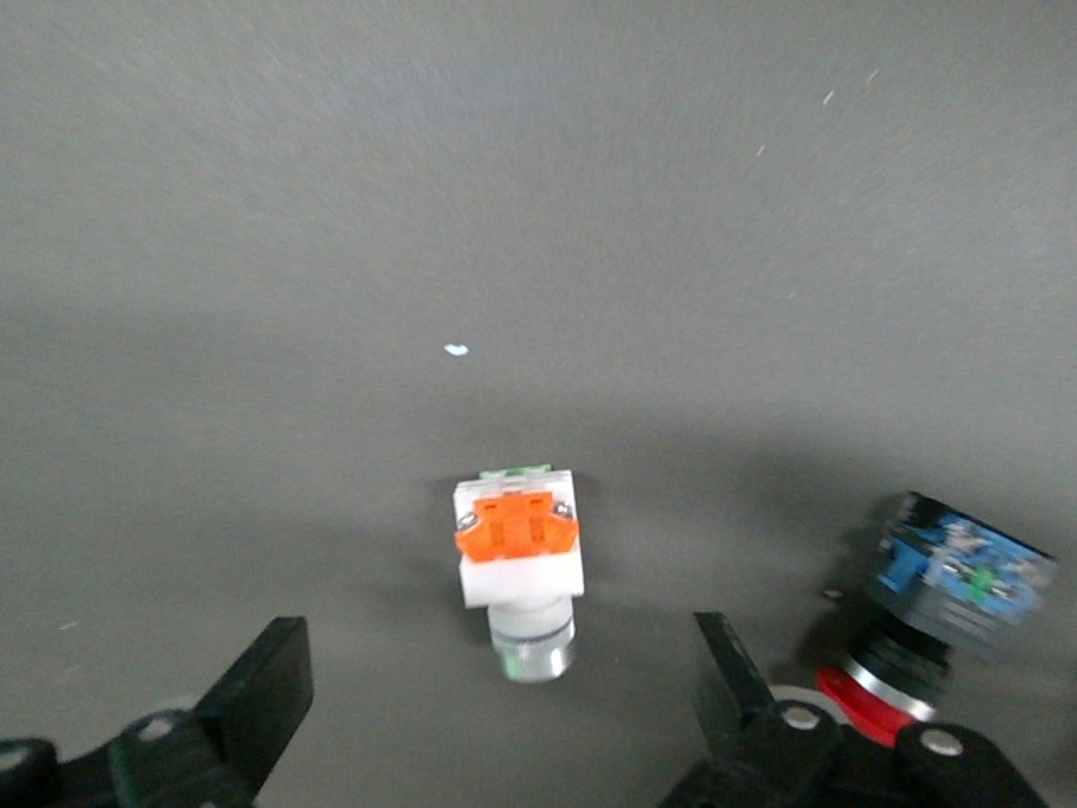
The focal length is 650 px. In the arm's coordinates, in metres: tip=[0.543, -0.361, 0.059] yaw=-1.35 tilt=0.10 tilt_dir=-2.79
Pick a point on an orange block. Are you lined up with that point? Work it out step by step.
Orange block: pixel (520, 563)
Spot straight below the gripper: (508, 591)
Error right in the image ~ 0.004 m
Error up in the image ~ 0.009 m
Image right, in the arm's axes = (cos(yaw), sin(yaw)) = (cos(-1.35), sin(-1.35)) = (0.219, -0.976)
Image up, in the arm's axes = (-sin(yaw), cos(yaw)) = (0.976, 0.219)
Move = error right * image right + error up * image up = 0.004 * (0.219, -0.976) + 0.009 * (0.976, 0.219) = (0.010, -0.002) m
New position = tip + move = (0.543, -0.361) + (0.010, -0.002) = (0.553, -0.363) m
Distance to move = sqrt(0.010**2 + (-0.002)**2) = 0.010 m
Lined up (within 0.02 m)? 0.010 < 0.02, so yes
